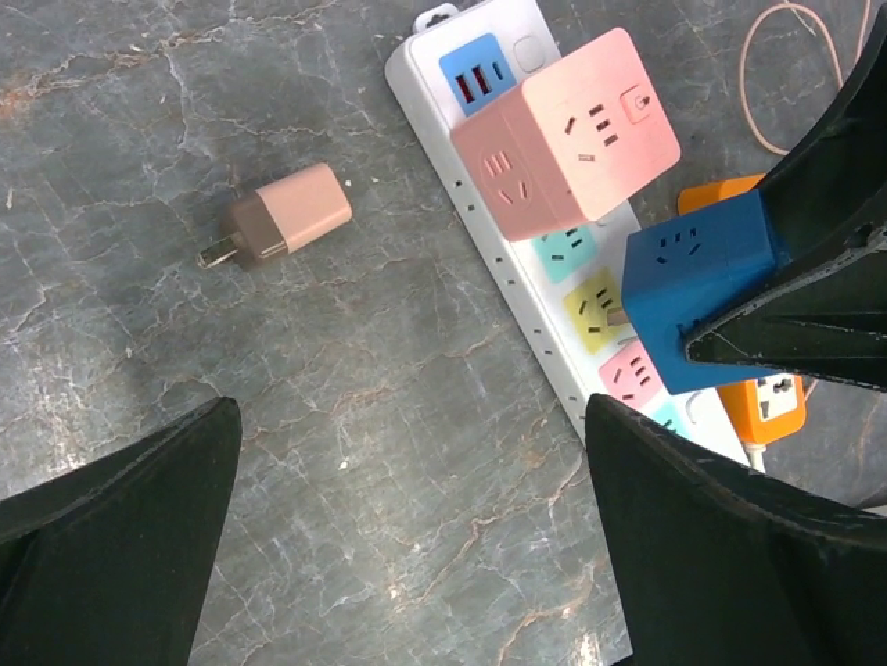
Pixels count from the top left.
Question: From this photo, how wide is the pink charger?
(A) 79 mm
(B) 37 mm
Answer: A

